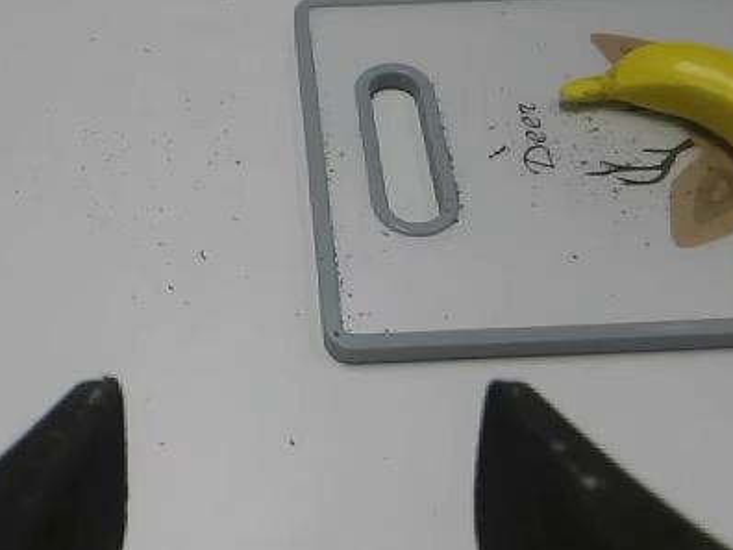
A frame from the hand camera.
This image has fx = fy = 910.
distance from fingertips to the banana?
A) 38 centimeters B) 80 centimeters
A)
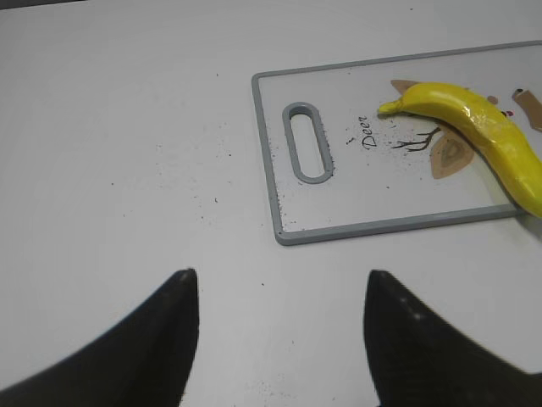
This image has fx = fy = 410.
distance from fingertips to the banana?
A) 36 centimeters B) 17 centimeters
A)
